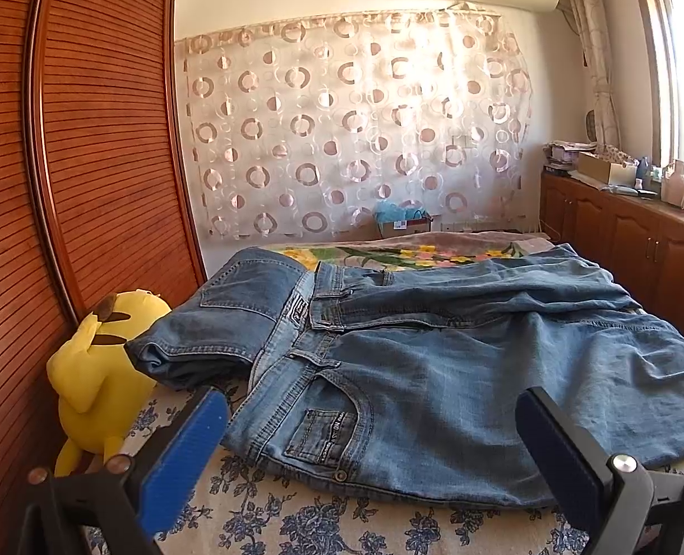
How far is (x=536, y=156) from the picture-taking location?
198.6 centimetres

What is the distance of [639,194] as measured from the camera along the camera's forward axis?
1268mm

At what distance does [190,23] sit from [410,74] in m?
1.554

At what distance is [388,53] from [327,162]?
0.807 m

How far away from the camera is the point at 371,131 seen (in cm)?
200.3

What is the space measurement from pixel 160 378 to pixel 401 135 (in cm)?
203.4

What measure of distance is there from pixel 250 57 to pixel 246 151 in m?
0.630

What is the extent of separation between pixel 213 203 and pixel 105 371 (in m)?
1.850

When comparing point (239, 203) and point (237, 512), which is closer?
point (237, 512)

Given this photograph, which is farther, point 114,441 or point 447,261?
point 447,261

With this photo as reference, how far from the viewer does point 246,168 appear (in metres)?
2.102

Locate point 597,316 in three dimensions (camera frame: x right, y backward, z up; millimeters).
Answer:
(339, -367, -50)

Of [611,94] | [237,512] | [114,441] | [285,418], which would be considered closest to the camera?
[237,512]

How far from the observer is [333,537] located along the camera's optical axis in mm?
189

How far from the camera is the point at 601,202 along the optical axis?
1435 mm

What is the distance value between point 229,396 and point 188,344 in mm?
70

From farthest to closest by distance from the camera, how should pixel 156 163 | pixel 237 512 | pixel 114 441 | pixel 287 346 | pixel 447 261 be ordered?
pixel 447 261 → pixel 156 163 → pixel 114 441 → pixel 287 346 → pixel 237 512

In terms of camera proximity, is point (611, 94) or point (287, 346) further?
point (611, 94)

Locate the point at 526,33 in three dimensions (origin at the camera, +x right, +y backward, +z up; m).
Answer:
(1.199, -1.659, 1.696)

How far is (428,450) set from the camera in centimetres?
24.5

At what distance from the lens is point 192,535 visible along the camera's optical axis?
189mm

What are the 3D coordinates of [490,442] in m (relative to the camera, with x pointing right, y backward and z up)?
(0.114, -0.229, -0.129)

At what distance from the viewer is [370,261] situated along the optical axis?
4.478ft
